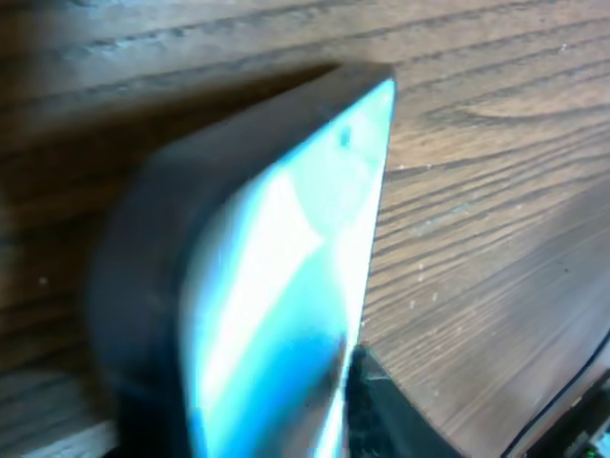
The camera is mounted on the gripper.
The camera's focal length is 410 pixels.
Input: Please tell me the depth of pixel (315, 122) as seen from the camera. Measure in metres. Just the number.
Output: 0.07
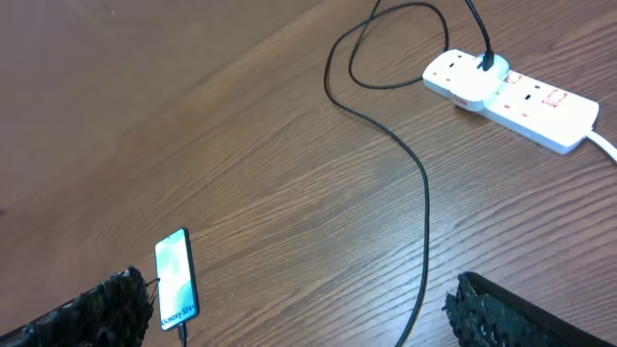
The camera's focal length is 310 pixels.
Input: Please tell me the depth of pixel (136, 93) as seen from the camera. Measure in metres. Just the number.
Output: 0.74
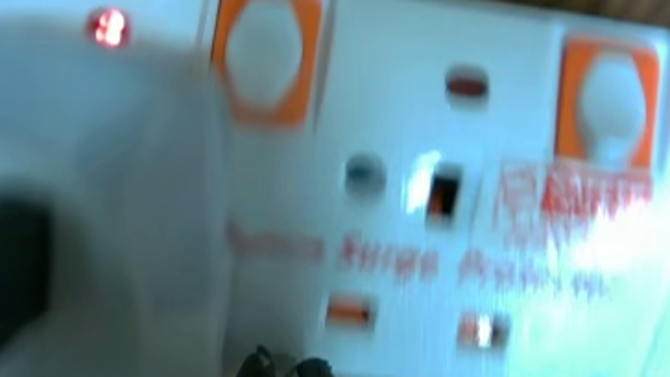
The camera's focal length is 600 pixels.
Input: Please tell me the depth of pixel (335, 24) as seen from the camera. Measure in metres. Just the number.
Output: 0.09
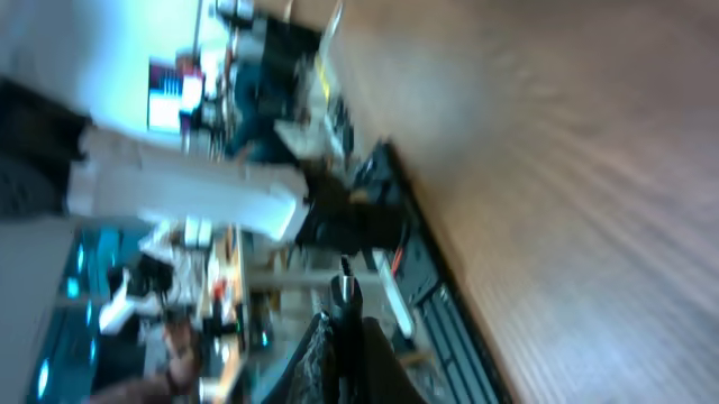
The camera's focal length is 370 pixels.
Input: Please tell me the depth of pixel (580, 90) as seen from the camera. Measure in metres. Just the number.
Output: 0.30
